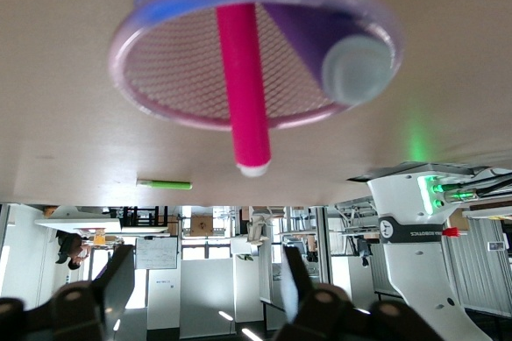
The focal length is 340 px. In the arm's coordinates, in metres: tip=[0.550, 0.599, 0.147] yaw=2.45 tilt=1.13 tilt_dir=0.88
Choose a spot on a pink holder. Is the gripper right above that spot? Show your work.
Pink holder: at (252, 56)
Spot straight below the gripper: (212, 3)
Error right in the picture ≈ 0.019 m
Error up in the picture ≈ 0.061 m (measured parallel to the ground, though from here the point appears below the landing spot)
Picture right, in the arm's axes = (cos(yaw), sin(yaw)) = (cos(2.45), sin(2.45)) = (-0.770, 0.638)
Picture up, in the arm's axes = (-sin(yaw), cos(yaw)) = (-0.638, -0.770)
Move = error right × picture right + error up × picture up = 0.019 × (-0.770, 0.638) + 0.061 × (-0.638, -0.770) = (-0.054, -0.035) m
New position = tip + move = (0.550, 0.599) + (-0.054, -0.035) = (0.496, 0.564) m
Distance to move = √((-0.054)² + (-0.035)²) = 0.064 m
Lined up (within 0.02 m)? 0.064 ≥ 0.02, so no
